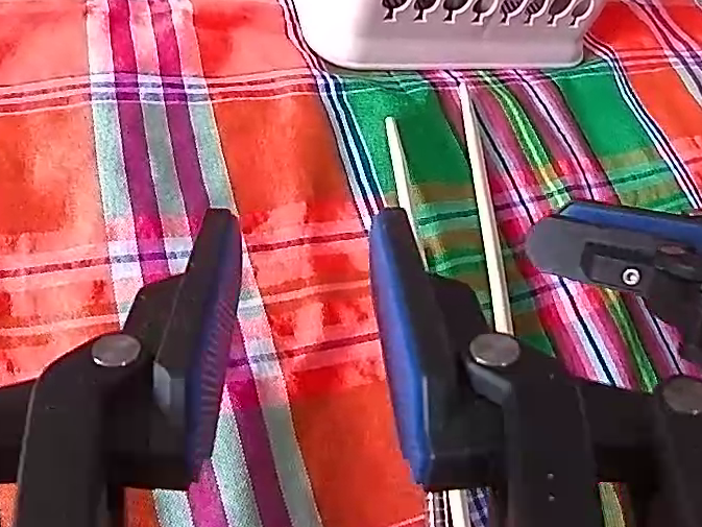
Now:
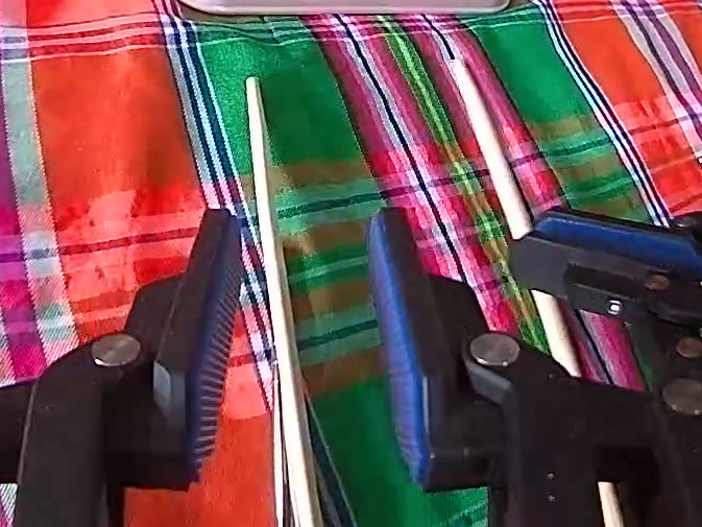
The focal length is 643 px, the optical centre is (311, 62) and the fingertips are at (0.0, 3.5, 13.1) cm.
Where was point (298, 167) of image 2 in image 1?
[428, 187]
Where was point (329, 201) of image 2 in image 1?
[451, 213]
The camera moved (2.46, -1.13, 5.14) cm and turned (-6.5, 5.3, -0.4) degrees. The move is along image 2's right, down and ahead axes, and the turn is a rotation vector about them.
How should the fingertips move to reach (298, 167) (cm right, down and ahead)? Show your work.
Same point in image 1: (428, 187)
Lens distortion: small
Without the rotation = (428, 187) rotated by (6.5, -5.3, 0.4) degrees = (365, 112)
Parallax in x = 365 - 298 = 67 px
Pixels from centre = 365 - 311 = 54 px
Depth = (focal length * move right - pixels from centre * move ahead) / parallax = (643 * 2.46 - 54 * 5.14) / 67 = (1581.78 - 277.56) / 67 = 1304.22 / 67 = 19.5 cm
Right of the camera = (x - centre x) * depth / focal length = (298 - 311) * 19.5 / 643 = -0.4 cm
Down from the camera = (y - centre y) * depth / focal length = (167 - 62) * 19.5 / 643 = 3.2 cm
Offset = (right, down, depth) - fingertips = (-0.4, 3.2, 19.5) - (0.0, 3.5, 13.1) = (-0.4, -0.3, 6.4) cm
Would closing now pinch that exact spot? no
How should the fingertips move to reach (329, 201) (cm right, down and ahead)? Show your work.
Same point in image 1: (451, 213)
Lens distortion: small
Without the rotation = (451, 213) rotated by (6.5, -5.3, 0.4) degrees = (387, 137)
Parallax in y = 137 - 201 = -64 px
Pixels from centre = 137 - 62 = 75 px
Depth = (focal length * move down - pixels from centre * move ahead) / parallax = (643 * (-1.13) - 75 * 5.14) / (-64) = (-726.59 - 385.5) / (-64) = -1112.09 / (-64) = 17.4 cm
Right of the camera = (x - centre x) * depth / focal length = (329 - 311) * 17.4 / 643 = 0.5 cm
Down from the camera = (y - centre y) * depth / focal length = (201 - 62) * 17.4 / 643 = 3.8 cm
Offset = (right, down, depth) - fingertips = (0.5, 3.8, 17.4) - (0.0, 3.5, 13.1) = (0.5, 0.3, 4.3) cm
Would closing now pinch that exact spot? no
